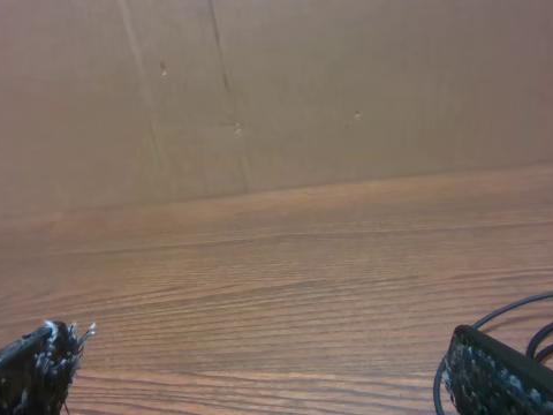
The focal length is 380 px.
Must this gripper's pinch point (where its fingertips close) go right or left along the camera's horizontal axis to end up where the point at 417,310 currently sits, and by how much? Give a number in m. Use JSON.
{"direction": "right", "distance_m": 0.132}

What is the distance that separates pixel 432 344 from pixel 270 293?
0.543 ft

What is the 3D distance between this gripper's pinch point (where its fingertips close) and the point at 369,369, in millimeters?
237

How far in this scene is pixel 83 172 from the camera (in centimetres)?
68.9

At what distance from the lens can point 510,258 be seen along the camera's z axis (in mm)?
389

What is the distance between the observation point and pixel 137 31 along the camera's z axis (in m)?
0.568

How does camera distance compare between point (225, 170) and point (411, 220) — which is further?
point (225, 170)

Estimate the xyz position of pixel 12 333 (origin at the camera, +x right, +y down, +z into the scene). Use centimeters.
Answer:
(-29.9, 14.3, 41.2)

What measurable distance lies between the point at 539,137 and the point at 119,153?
26.79 inches

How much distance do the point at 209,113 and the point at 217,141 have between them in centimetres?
4.7

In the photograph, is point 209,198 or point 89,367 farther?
point 209,198

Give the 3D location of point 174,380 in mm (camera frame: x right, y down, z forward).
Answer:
(-88, 149, 319)

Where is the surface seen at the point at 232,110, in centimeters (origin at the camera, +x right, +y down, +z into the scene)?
(-7.2, -15.8, 60.2)

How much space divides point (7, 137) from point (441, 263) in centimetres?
75.9

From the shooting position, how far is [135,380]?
325 millimetres

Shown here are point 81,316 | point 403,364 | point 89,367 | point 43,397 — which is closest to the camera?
point 43,397

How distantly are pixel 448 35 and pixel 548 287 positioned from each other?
0.354 m

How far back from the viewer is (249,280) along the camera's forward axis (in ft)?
1.412

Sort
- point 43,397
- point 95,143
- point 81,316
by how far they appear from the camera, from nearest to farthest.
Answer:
point 43,397 < point 81,316 < point 95,143

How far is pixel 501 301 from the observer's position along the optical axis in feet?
1.110

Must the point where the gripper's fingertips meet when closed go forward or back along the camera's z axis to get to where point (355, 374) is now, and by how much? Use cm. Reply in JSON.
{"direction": "forward", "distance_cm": 20.1}

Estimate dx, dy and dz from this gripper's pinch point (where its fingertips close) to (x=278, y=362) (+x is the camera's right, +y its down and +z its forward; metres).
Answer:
(0.004, 0.098, 0.224)

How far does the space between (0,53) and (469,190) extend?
0.780 m

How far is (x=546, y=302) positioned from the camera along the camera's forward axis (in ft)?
1.078

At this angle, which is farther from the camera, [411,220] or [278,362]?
[411,220]

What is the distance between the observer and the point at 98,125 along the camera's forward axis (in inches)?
25.37

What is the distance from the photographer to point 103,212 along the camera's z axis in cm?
69.3
